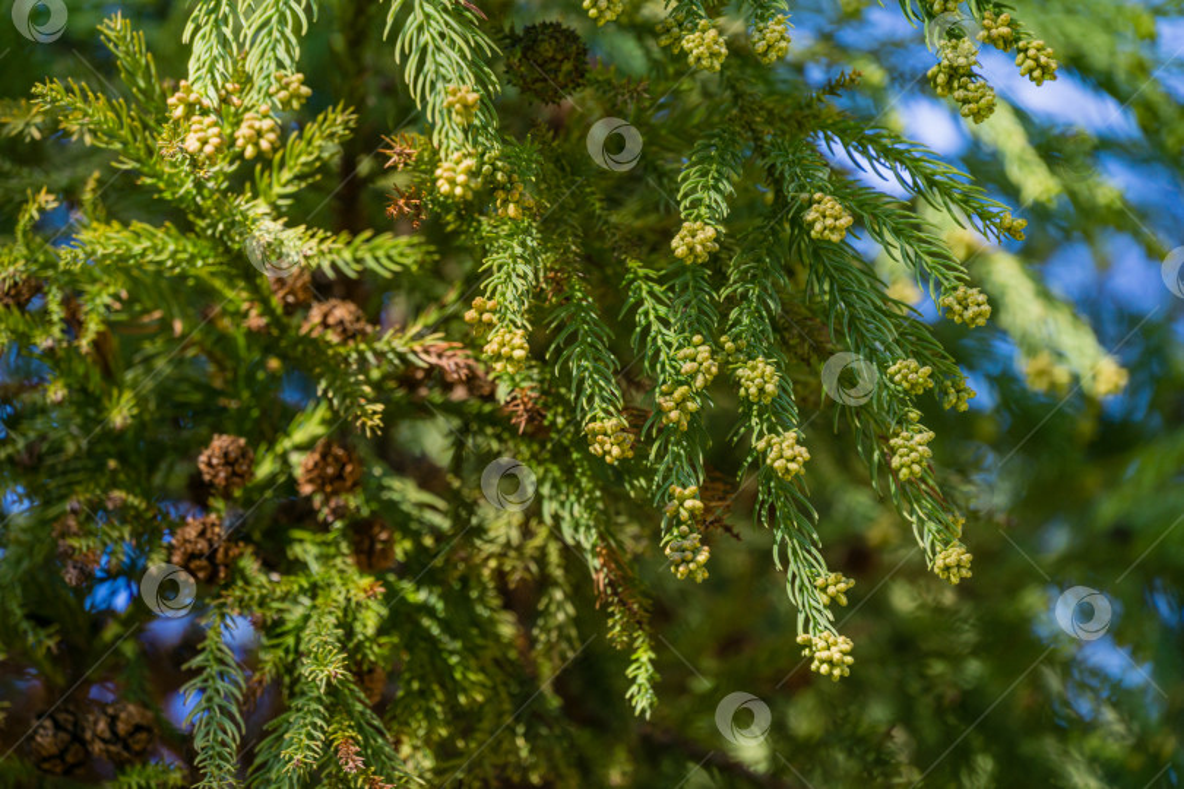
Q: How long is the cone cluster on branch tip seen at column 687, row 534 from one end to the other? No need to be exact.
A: 24 millimetres
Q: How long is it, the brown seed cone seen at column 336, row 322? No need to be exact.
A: 21 millimetres
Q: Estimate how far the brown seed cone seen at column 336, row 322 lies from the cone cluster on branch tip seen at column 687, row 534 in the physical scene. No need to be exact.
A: 142 millimetres
